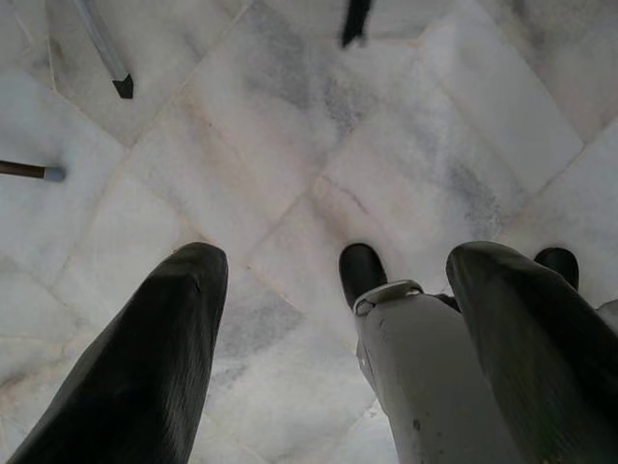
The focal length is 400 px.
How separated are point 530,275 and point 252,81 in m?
0.633

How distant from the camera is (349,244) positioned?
2.112 feet

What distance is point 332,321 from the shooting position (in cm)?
65.1

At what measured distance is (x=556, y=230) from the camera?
0.622 meters

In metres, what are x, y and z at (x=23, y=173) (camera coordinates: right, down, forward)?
(-0.456, -0.091, 0.616)

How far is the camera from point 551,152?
61.8 cm

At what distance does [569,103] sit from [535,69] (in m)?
0.076

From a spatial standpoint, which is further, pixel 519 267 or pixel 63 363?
pixel 63 363

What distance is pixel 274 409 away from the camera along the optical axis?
0.666 meters

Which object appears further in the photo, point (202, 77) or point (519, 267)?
point (202, 77)

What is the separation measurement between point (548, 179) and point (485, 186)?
0.324ft

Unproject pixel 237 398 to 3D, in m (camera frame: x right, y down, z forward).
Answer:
(-0.131, 0.285, 0.670)

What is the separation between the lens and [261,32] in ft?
2.078

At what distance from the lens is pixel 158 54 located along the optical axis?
643 mm

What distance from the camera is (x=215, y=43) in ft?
2.092

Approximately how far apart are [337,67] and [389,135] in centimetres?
13.8

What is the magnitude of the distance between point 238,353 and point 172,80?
46.5 centimetres

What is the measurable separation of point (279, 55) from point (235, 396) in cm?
57.1

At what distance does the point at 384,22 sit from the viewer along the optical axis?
24.52 inches

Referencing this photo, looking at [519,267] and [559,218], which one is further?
[559,218]

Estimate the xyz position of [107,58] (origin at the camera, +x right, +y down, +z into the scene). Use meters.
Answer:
(-0.306, -0.256, 0.582)
